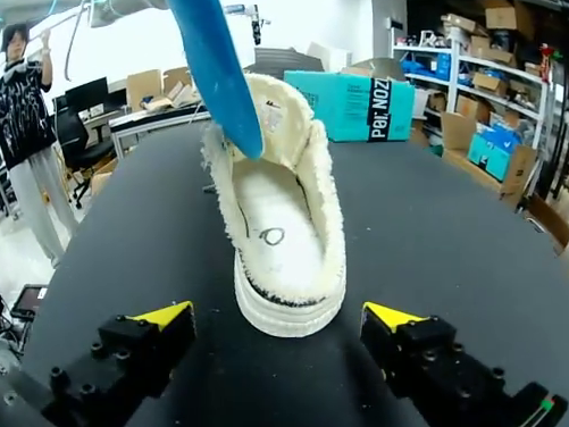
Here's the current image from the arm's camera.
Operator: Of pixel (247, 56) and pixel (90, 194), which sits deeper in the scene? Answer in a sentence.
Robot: It would be pixel (247, 56).
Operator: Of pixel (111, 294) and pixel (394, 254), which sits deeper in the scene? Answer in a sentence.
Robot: It would be pixel (394, 254).
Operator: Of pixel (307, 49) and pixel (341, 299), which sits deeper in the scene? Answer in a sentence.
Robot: It would be pixel (307, 49).
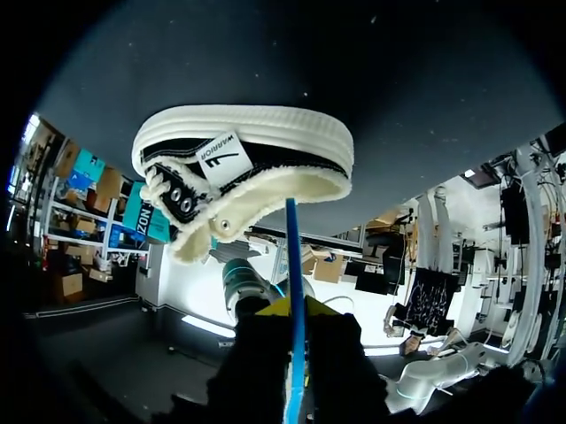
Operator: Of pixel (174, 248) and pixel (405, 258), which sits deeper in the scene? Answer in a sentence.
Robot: It would be pixel (405, 258).
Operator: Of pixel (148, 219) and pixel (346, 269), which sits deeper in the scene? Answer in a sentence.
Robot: It would be pixel (346, 269).
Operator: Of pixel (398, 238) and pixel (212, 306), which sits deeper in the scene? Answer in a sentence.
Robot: It would be pixel (212, 306).
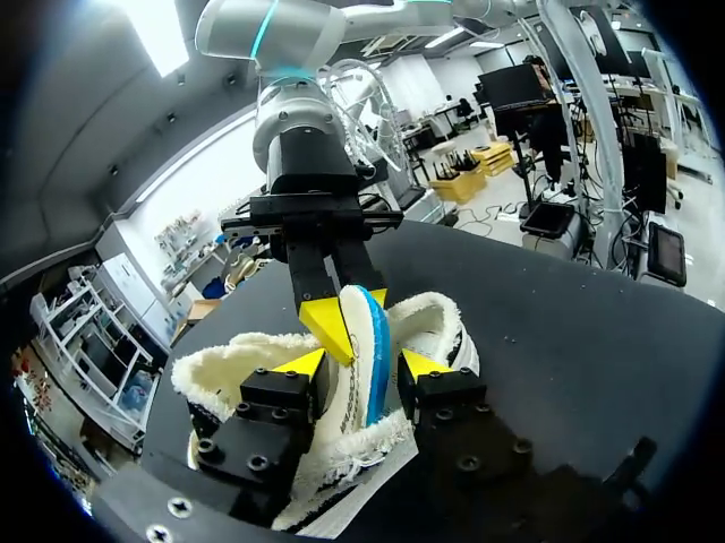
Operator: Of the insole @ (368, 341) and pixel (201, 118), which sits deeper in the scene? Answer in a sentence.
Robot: It would be pixel (201, 118).
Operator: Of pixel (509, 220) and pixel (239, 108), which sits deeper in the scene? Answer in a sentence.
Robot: It would be pixel (239, 108).
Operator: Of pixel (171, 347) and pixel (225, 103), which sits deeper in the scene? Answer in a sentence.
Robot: It would be pixel (225, 103).
